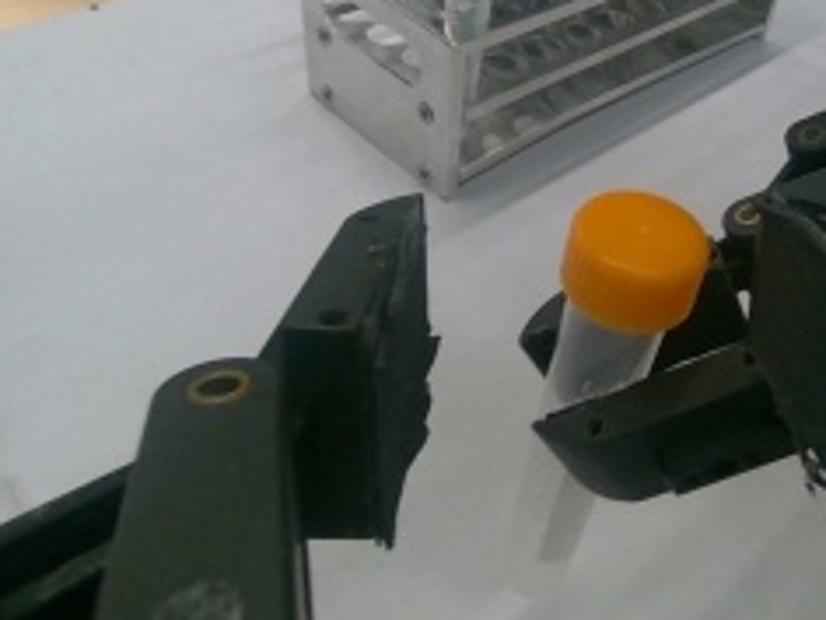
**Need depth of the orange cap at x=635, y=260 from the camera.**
10.7 cm

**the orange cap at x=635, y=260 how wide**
1.9 cm

